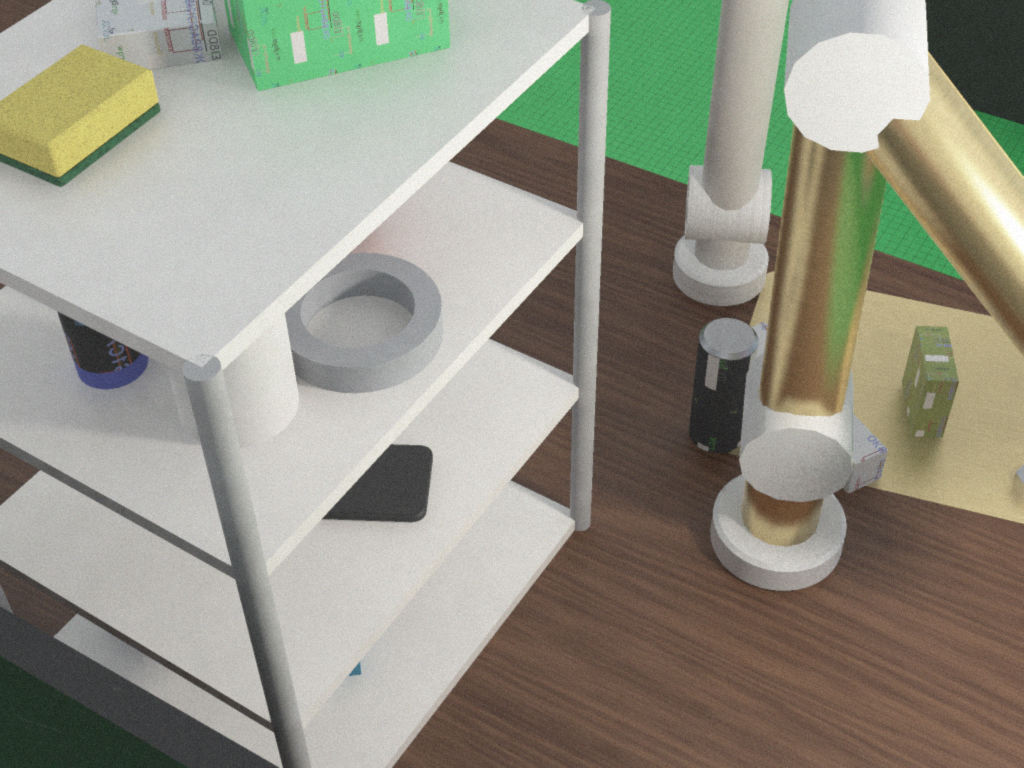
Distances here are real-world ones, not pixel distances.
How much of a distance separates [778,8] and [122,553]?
2.293ft

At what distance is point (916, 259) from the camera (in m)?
2.513

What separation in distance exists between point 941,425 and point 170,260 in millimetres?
849

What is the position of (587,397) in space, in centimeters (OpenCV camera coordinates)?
(6.2, 1.1, 119.0)

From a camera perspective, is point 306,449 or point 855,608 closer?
point 306,449

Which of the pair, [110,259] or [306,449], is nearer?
[110,259]

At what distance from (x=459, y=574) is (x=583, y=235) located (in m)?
0.355

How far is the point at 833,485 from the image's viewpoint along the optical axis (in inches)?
46.01

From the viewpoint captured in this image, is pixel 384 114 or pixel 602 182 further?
pixel 602 182

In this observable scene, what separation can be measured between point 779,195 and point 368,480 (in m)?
1.697

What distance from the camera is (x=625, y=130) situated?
2.783 metres

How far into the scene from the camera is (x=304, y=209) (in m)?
0.801

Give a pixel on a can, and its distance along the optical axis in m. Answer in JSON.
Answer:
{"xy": [721, 384], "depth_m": 1.305}

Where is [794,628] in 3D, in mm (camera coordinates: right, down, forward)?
(241, 209, 1240)

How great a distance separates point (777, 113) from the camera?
2.815 meters

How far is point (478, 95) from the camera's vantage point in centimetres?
87.3

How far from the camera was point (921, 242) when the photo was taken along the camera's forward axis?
2544 mm

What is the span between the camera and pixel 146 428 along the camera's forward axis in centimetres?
92.4
